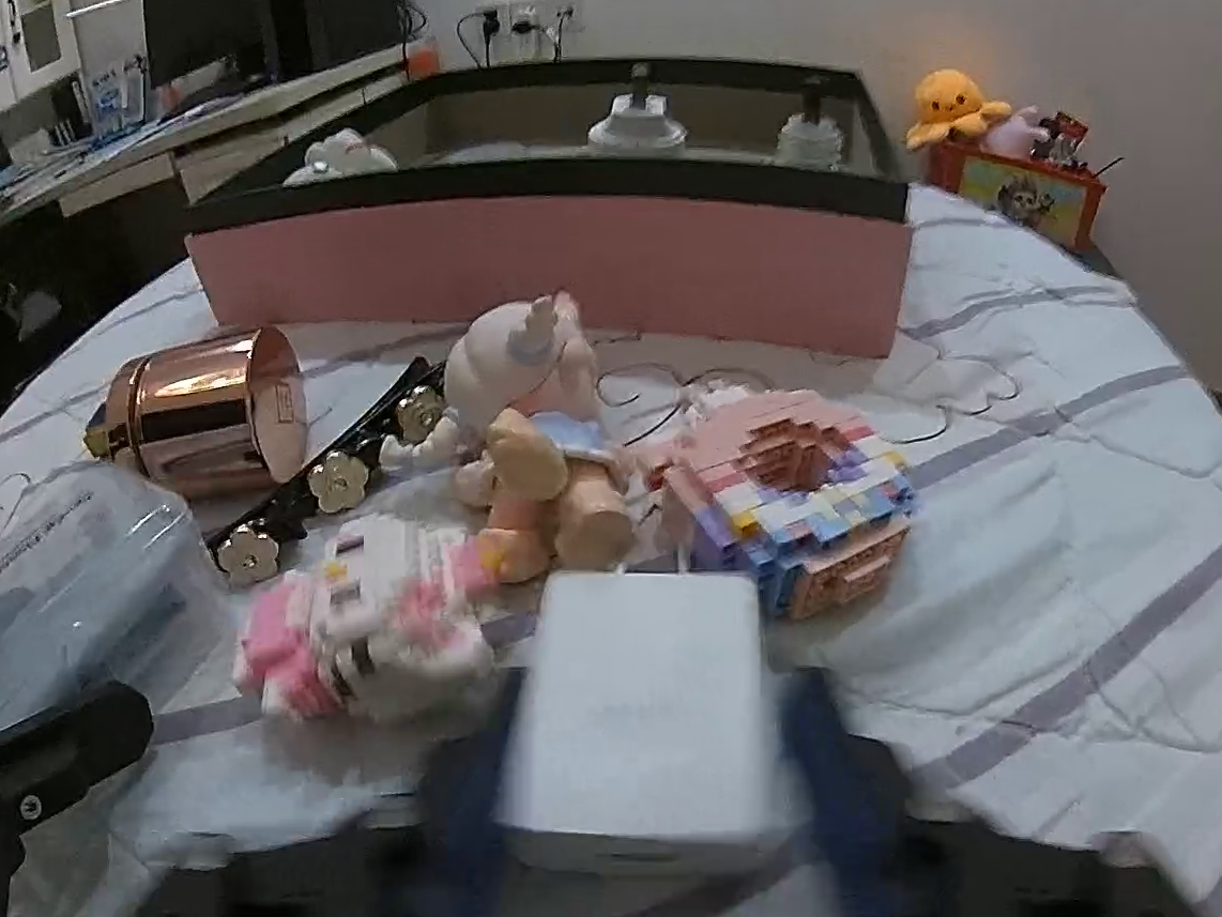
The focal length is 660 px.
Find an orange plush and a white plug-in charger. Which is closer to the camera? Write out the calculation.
Orange plush: pixel (953, 105), depth: about 89.2 cm
White plug-in charger: pixel (645, 737), depth: about 9.1 cm
Compare the depths: 9.1 < 89.2
Answer: white plug-in charger
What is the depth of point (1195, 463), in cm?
15.4
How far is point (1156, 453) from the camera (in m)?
0.157
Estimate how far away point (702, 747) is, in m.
0.090
